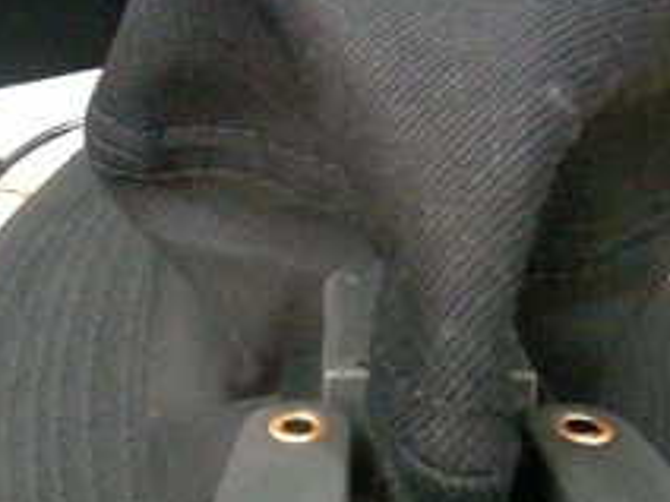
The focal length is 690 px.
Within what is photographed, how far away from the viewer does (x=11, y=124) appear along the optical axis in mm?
1210

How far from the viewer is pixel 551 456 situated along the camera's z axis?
0.235 feet

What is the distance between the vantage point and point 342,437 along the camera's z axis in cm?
7.5

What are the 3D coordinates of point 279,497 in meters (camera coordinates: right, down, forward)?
(-0.005, 0.023, 0.064)

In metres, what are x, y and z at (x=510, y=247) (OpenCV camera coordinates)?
(0.017, 0.000, 0.065)

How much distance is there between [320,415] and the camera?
7.9cm

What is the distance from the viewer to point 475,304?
0.07 meters

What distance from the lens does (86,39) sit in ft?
4.12

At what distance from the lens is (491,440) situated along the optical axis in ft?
0.22

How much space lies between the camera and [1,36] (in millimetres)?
1187

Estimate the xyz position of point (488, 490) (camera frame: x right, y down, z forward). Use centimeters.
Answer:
(1.5, 2.4, 6.7)

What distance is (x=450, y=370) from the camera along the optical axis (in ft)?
0.22
